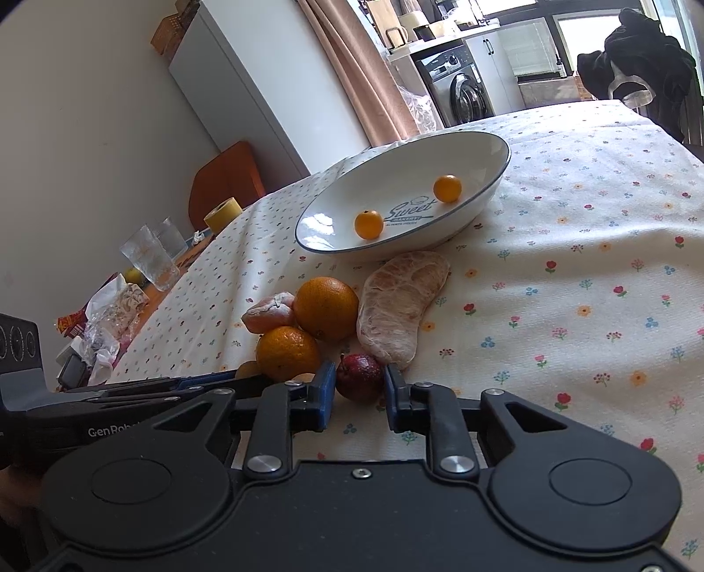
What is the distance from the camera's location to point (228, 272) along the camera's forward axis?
0.418 m

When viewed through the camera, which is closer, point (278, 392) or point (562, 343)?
point (278, 392)

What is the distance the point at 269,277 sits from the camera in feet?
1.111

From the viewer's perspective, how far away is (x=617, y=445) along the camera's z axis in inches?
1.94

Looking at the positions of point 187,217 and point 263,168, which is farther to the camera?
point 187,217

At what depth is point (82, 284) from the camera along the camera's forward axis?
0.975 metres

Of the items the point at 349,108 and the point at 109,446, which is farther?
the point at 349,108

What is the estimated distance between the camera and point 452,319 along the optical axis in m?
0.178

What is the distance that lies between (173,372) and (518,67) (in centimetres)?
292.1

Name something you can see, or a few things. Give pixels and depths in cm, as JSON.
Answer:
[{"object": "dark red fruit", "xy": [360, 376], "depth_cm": 13.2}]

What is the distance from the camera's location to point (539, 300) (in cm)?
15.8

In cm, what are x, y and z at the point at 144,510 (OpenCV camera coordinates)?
(-3.7, 3.7, 3.7)

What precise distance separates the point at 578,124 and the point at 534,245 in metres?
0.238

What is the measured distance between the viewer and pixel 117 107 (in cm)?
94.1

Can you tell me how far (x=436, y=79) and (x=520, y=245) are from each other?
1.614 m

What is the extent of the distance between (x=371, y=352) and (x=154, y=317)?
0.413 metres

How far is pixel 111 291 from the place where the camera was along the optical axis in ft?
1.756

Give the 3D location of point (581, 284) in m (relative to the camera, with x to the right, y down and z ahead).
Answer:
(0.119, -0.003, 0.149)
